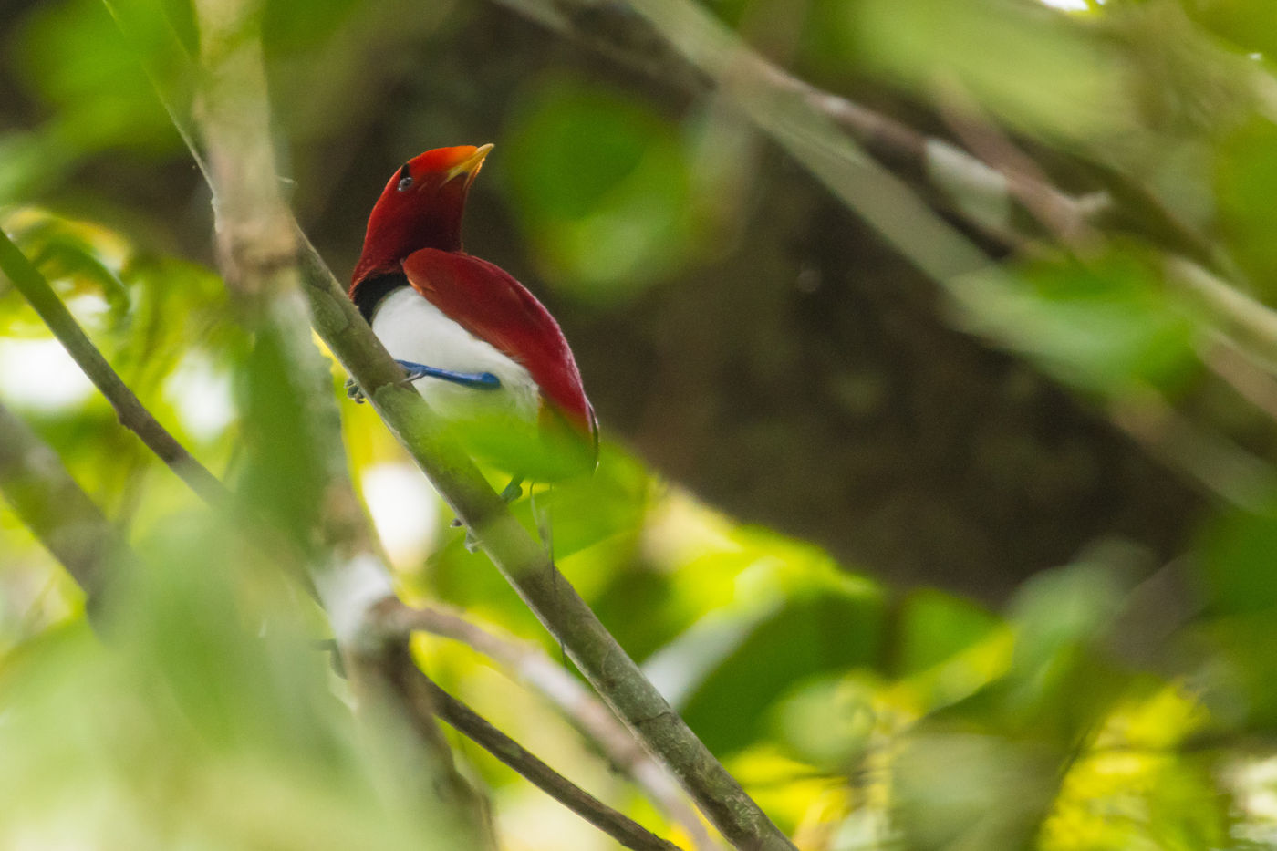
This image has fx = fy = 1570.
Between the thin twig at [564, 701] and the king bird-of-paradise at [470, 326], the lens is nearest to the thin twig.
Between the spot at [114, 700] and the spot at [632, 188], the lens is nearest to the spot at [114, 700].
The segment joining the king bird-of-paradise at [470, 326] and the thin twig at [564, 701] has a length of one hundred eighty-nine millimetres.
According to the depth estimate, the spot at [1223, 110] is four hundred sixty-seven millimetres from the camera.
